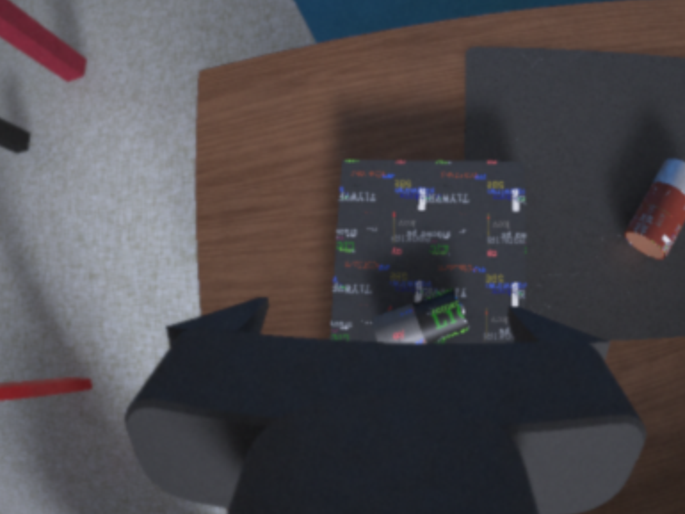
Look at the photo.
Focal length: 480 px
> What's the length of the vector from the book seen at x=429, y=242 to pixel x=383, y=16, in meters? Answer in a sentence.
The 3D distance between the book seen at x=429, y=242 and pixel x=383, y=16 comes to 0.70 m.
> Are the camera and the book seen at x=429, y=242 less than 0.47 m apart?
yes
> Which has the lower depth value, pixel x=383, y=16 or pixel x=684, y=360? Answer in a sentence.
In this photo, of pixel x=383, y=16 and pixel x=684, y=360, the one closer to the camera is pixel x=684, y=360.
> I need to know if the battery seen at x=422, y=321 is closer than 0.5 m to the camera.
yes
> Say the depth of pixel x=84, y=22. I need it in meters. Tell me briefly.
The depth at pixel x=84, y=22 is 1.55 m.
> In this picture, how far from the camera is pixel x=38, y=317, in meters? Tell me briefly.
The camera is separated from pixel x=38, y=317 by 1.43 m.
> So how far away from us is pixel x=180, y=57 in this picture, in meters? Answer in a sentence.
From the look of it, pixel x=180, y=57 is 1.40 m from the camera.
> What's the camera's distance to pixel x=61, y=153, in meters? Answer in a sentence.
From where the picture was taken, pixel x=61, y=153 is about 1.48 m away.
